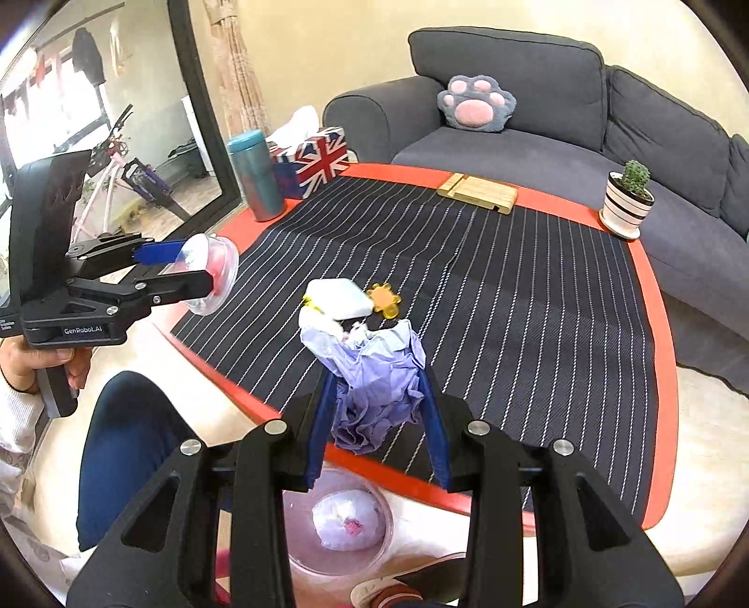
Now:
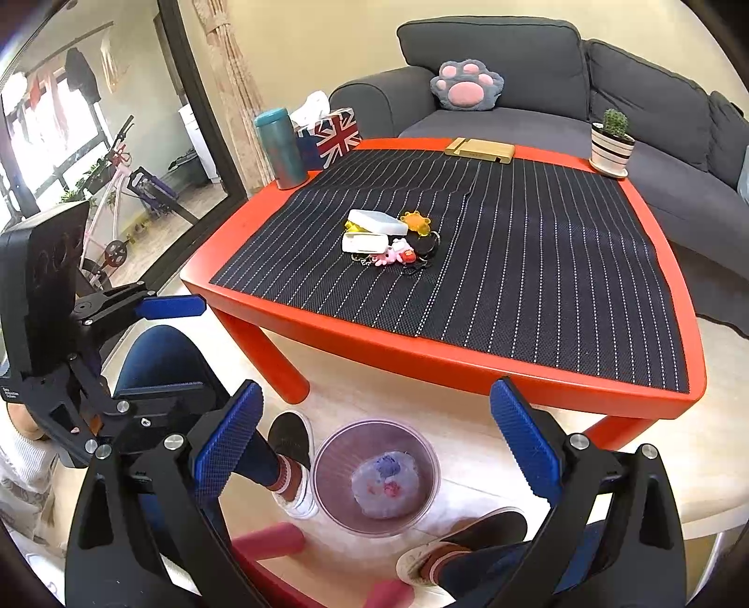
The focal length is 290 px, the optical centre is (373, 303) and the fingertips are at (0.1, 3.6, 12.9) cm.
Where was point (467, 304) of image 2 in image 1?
[420, 417]
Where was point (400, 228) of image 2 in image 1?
[364, 308]
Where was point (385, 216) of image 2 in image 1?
[349, 288]
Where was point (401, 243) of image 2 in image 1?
[361, 331]
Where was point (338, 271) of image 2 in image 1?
[292, 352]
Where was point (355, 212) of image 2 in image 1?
[314, 285]
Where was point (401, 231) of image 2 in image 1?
[364, 312]
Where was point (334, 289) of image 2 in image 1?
[284, 376]
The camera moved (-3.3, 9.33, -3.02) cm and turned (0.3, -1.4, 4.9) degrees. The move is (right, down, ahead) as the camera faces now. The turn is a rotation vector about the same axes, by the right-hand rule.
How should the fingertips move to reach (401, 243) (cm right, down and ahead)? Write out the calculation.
Match in image 1: (361, 331)
Lens distortion: small
Corrected for the turn = (361, 331) rotated by (-0.3, 1.4, -4.9) degrees = (371, 333)
Disparity in y = 333 - 243 = 90 px
Pixels from centre = 333 - 303 = 30 px
Depth = (focal length · move down - pixels from centre · move ahead) / disparity = (290 · 9.33 - 30 · (-3.02)) / 90 = (2705.7 - (-90.6)) / 90 = 2796.3 / 90 = 31.1 cm
Right of the camera ≈ 3.1 cm
Down from the camera ≈ -6.6 cm
From the fingertips = (right, down, depth) - fingertips = (3.1, -6.6, 31.1) - (0.1, 3.6, 12.9) = (3.0, -10.2, 18.2) cm
Is that point where the fingertips would close? no
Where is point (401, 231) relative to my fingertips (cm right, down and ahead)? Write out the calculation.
Match in image 1: (364, 312)
Lens distortion: small
Corrected for the turn = (364, 312) rotated by (-0.3, 1.4, -4.9) degrees = (372, 314)
Disparity in y = 314 - 231 = 83 px
Pixels from centre = 314 - 303 = 11 px
Depth = (focal length · move down - pixels from centre · move ahead) / disparity = (290 · 9.33 - 11 · (-3.02)) / 83 = (2705.7 - (-33.22)) / 83 = 2738.92 / 83 = 33.0 cm
Right of the camera ≈ 3.2 cm
Down from the camera ≈ -8.4 cm
From the fingertips = (right, down, depth) - fingertips = (3.2, -8.4, 33.0) - (0.1, 3.6, 12.9) = (3.1, -12.0, 20.1) cm
Is that point where the fingertips would close? no
